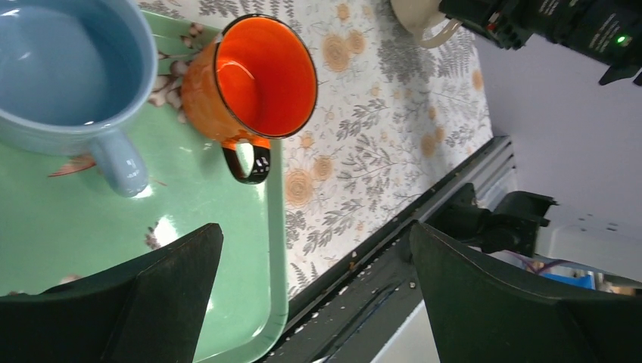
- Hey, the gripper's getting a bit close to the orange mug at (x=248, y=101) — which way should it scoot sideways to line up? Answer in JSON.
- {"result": "left"}
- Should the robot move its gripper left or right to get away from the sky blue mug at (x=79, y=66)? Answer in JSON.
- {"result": "right"}
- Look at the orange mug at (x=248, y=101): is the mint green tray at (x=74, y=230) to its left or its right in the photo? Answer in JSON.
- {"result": "left"}
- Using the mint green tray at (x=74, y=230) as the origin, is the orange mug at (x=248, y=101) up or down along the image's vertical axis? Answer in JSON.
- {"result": "up"}
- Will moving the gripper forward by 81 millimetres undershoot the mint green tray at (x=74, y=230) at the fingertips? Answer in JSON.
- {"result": false}
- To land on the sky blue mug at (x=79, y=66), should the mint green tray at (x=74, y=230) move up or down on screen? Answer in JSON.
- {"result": "up"}
